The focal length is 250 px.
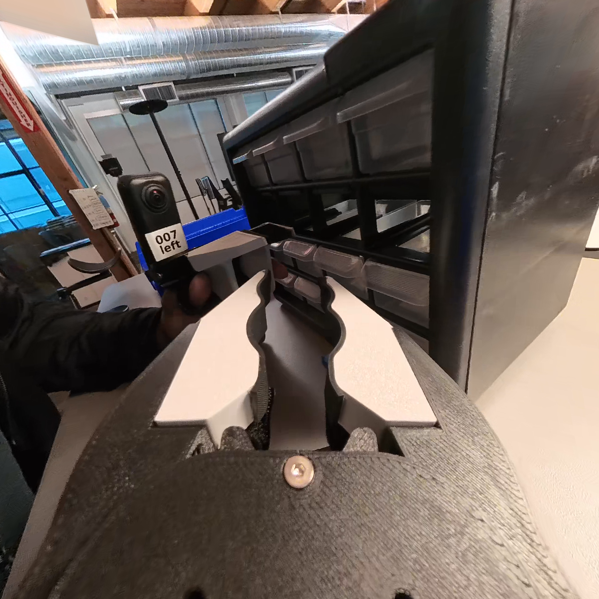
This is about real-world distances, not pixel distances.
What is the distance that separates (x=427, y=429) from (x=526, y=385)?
17.8cm

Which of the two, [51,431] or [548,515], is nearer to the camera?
[548,515]

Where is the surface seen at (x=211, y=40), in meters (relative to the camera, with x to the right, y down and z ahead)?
(-1.352, -3.965, 3.841)

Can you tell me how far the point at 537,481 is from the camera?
13.5cm

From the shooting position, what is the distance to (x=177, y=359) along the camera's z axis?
0.261 feet

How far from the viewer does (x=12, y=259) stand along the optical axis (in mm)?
3634

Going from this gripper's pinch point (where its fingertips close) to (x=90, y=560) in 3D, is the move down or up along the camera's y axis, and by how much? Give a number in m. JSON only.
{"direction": "down", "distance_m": 0.056}

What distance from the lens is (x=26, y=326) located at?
0.982 feet

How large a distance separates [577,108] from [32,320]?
1.646ft

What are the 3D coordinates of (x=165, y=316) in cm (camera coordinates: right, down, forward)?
(-13.2, 1.7, 24.8)

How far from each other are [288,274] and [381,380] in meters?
0.243

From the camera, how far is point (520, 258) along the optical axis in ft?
0.433

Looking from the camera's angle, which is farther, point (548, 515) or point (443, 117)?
point (548, 515)

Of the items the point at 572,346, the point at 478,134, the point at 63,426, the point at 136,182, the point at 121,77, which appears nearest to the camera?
the point at 478,134

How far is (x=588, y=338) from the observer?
200 mm

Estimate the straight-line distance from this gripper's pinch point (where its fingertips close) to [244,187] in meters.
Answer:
0.189

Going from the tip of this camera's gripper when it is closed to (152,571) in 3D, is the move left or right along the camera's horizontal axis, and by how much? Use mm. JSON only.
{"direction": "left", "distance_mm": 21}

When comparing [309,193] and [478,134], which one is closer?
[478,134]

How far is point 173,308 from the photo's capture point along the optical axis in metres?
0.236

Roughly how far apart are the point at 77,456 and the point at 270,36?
6.099 m

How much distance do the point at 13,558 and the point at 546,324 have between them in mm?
429

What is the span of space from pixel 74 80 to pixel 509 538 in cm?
582.9

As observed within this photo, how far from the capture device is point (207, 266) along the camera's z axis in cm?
18.3

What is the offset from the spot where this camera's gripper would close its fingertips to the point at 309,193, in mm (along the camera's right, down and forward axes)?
(9, -72, 51)

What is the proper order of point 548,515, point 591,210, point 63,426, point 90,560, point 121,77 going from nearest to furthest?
1. point 90,560
2. point 548,515
3. point 591,210
4. point 63,426
5. point 121,77

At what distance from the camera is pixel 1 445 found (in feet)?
0.665

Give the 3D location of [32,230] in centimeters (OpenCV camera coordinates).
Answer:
(-443.6, -114.9, 417.7)
